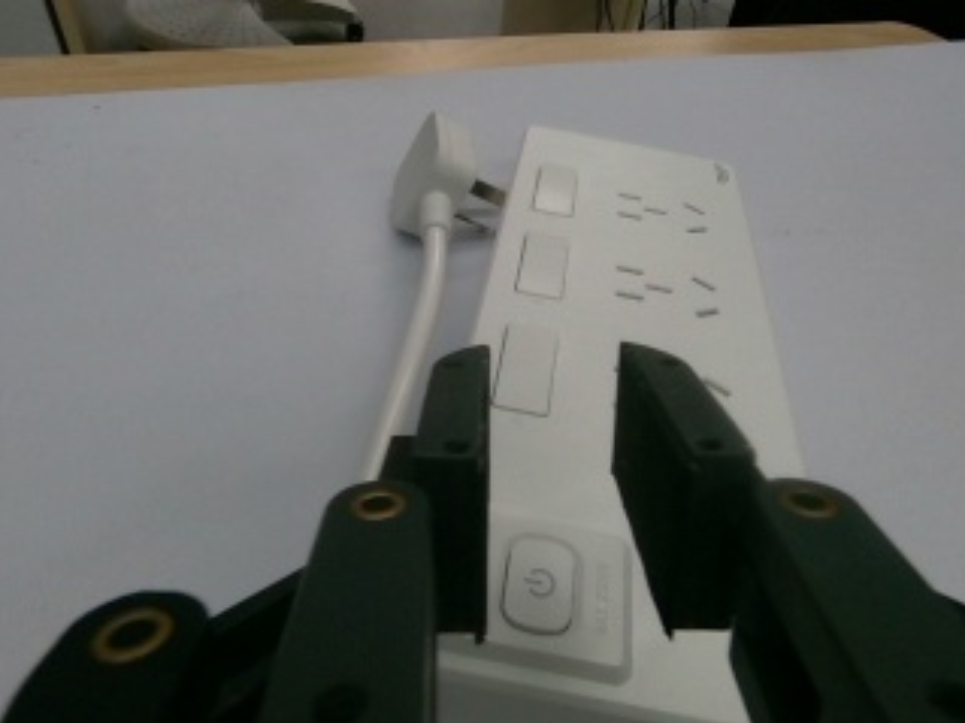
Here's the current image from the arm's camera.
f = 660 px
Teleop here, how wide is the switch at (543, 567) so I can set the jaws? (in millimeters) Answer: About 13 millimeters
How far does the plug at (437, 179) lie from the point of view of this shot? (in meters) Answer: About 0.219 meters
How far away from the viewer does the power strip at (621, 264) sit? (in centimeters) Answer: About 20.3 centimeters
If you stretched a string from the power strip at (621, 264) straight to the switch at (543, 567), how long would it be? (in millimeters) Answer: About 109 millimeters
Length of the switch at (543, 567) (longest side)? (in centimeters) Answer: About 1.9 centimeters
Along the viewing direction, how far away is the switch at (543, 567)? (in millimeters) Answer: About 126 millimeters
